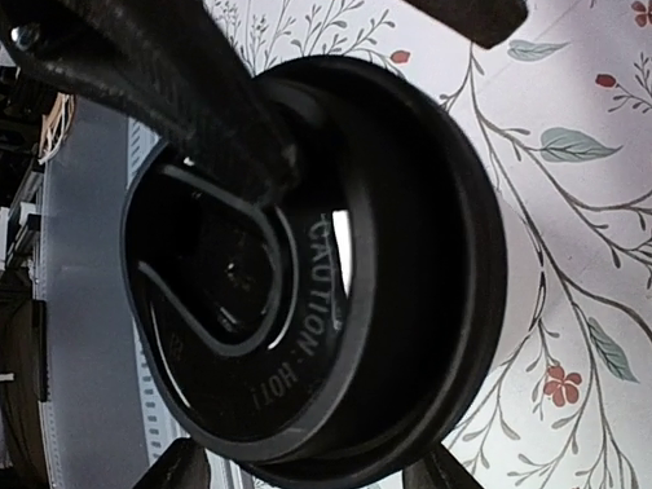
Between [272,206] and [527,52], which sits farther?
[527,52]

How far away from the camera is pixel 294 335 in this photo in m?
0.07

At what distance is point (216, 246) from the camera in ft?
0.29

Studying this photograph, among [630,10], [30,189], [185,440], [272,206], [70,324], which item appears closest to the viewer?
[272,206]

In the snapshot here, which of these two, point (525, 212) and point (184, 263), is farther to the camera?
point (525, 212)

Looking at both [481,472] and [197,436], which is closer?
[197,436]

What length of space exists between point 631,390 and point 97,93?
17.8cm

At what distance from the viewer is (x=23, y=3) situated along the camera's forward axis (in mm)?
64

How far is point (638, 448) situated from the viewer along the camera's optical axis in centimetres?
11.8

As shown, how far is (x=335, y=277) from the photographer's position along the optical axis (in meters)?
0.06

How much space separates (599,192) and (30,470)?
42.01 inches

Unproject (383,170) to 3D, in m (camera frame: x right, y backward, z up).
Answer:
(0.008, -0.059, 0.010)

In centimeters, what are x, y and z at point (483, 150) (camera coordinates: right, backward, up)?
(6.5, -17.2, 3.8)

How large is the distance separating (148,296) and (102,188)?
1.330 feet

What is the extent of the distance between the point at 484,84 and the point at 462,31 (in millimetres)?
91

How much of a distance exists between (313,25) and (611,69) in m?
0.17

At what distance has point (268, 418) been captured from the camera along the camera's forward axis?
72 mm

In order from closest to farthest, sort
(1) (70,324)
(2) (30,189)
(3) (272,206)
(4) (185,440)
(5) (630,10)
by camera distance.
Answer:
(3) (272,206) → (4) (185,440) → (5) (630,10) → (1) (70,324) → (2) (30,189)

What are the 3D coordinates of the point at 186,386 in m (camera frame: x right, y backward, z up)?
(-0.029, -0.087, -0.030)

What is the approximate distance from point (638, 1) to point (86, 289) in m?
0.53

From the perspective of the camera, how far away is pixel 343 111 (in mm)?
63

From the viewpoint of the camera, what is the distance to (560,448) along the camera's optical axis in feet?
0.45

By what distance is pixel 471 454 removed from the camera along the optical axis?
0.16m
